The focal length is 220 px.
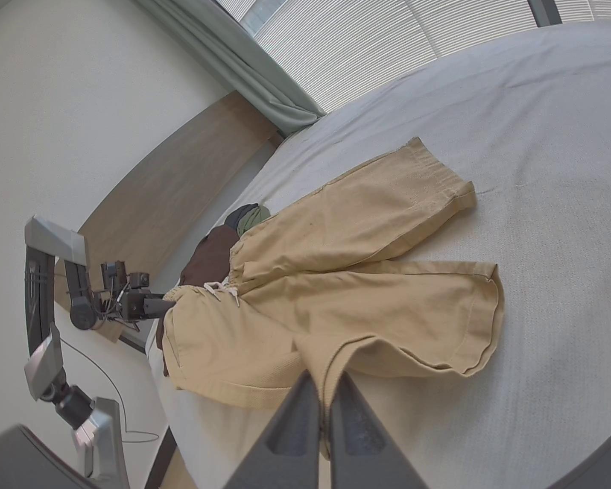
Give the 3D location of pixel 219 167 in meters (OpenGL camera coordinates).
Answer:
(-0.469, 0.417, -1.131)

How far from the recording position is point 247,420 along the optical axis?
21.7cm

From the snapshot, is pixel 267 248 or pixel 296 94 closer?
pixel 267 248

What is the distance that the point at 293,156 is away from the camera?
2.895ft

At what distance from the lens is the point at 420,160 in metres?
0.298

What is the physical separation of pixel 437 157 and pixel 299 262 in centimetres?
25.4

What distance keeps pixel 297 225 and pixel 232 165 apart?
0.957 metres

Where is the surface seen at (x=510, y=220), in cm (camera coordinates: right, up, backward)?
(18.9, 2.5, -15.5)

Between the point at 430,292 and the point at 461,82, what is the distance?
574mm

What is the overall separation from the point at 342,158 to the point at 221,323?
44.9cm

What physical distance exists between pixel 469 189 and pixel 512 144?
129 millimetres

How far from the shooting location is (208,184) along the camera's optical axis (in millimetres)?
1082

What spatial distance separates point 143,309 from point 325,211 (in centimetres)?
38.7

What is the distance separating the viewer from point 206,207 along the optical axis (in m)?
1.060

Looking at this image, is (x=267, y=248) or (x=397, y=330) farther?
(x=267, y=248)

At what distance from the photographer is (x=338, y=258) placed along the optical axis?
0.841 ft

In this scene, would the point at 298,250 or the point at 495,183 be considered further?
the point at 298,250

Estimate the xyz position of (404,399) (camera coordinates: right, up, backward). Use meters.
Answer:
(0.074, -0.118, -0.135)

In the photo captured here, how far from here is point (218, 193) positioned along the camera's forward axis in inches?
43.98

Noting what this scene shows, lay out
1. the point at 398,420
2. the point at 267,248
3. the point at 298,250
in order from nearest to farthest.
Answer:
the point at 398,420, the point at 298,250, the point at 267,248

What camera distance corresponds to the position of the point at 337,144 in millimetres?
632

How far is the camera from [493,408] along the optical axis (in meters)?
0.089

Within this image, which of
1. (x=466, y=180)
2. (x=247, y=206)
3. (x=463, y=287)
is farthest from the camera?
(x=247, y=206)
